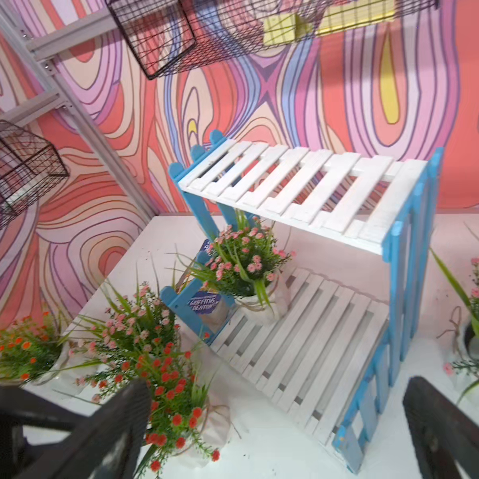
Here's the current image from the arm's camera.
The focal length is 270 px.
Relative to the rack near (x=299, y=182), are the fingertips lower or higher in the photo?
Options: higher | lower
lower
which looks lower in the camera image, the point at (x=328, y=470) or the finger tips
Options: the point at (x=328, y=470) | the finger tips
the point at (x=328, y=470)
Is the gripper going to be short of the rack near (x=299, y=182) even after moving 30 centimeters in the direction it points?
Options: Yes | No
No
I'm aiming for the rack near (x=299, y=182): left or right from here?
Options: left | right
right
